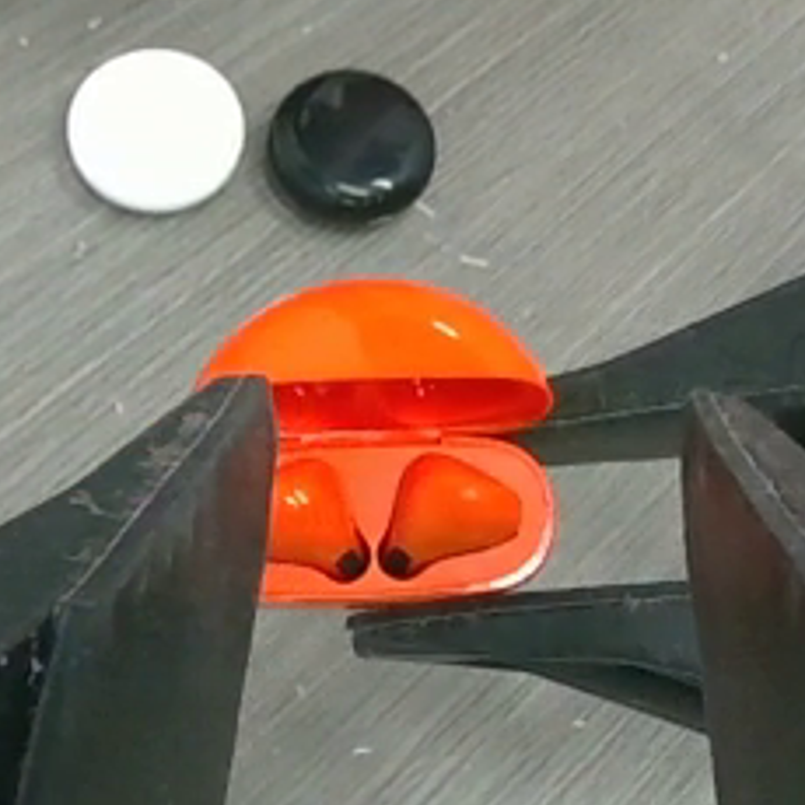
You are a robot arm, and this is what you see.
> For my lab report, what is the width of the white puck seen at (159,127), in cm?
4.8 centimeters
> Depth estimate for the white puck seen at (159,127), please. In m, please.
0.388 meters
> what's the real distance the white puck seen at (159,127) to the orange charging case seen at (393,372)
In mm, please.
238 millimeters
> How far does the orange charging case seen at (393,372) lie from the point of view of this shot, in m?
0.170 meters
